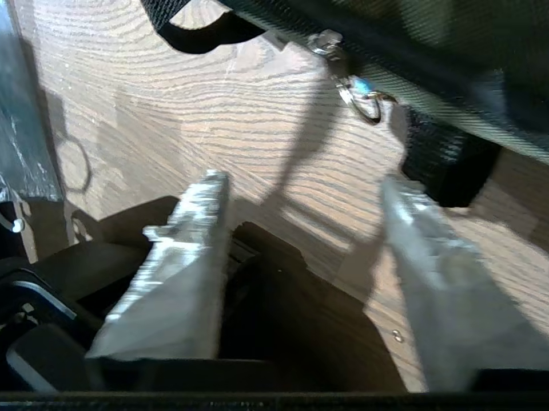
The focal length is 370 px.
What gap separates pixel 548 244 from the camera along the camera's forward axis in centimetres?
25.6

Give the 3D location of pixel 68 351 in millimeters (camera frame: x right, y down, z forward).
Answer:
(-130, 93, 232)

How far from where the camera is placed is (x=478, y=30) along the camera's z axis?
0.320 ft

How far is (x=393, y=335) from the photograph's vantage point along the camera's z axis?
0.359 metres

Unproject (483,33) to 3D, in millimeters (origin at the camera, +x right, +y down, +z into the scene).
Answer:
(56, -46, 97)

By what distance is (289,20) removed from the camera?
13.0cm

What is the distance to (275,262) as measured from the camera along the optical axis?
0.398 meters

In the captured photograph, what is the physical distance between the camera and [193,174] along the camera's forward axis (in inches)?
15.99

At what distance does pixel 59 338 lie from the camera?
0.238 meters

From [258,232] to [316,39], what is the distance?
11.08 inches

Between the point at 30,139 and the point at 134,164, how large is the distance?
0.621 ft

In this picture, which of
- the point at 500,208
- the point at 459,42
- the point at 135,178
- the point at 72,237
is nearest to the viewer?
the point at 459,42

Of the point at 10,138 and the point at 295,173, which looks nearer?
the point at 295,173

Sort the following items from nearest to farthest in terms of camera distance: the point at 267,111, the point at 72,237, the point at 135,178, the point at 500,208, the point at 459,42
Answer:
the point at 459,42 → the point at 500,208 → the point at 267,111 → the point at 135,178 → the point at 72,237

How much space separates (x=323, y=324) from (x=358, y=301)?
6.0 centimetres

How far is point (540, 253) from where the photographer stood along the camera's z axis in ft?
0.857

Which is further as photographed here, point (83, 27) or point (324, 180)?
point (83, 27)

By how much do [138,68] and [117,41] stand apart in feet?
0.117

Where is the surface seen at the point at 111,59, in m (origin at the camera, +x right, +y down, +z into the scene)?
(-0.175, -0.157, 0.395)

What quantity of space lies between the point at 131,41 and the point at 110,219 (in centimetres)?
26.5

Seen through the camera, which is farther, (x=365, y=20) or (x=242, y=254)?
(x=242, y=254)

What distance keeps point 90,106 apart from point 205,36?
30.0cm

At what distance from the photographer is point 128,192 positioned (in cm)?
48.1
